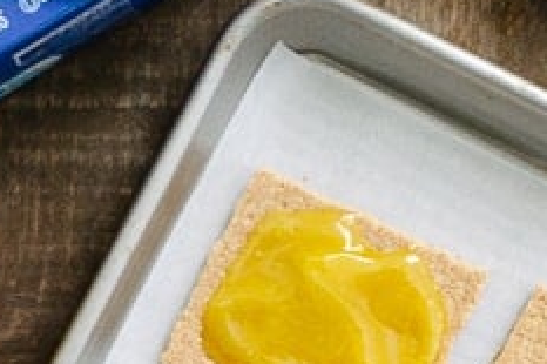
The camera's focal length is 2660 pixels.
For this image, determine the depth of the yellow jam dollop seen at [325, 315]. Measure in centimeters. Write numbers in words.
Sixty-seven centimetres
Pixel [137, 207] — depth? Measure in centimeters. Write numbers in words.
Sixty-seven centimetres
Need depth of pixel [247, 336] from the camera. Measure in centimeters. Write numbers in words.
Sixty-seven centimetres
I want to know how far pixel [332, 177] is from the camera. Measure in centimeters. Write numbers in words.
Sixty-eight centimetres
From where this photo was taken, how far away is pixel [311, 318]? Measure in centimeters. Write numbers in words.
Sixty-seven centimetres
Find the distance between pixel [137, 207] and the yellow jam dollop seen at [325, 315]. Measure in centimeters. Write numbers in words.
Five centimetres
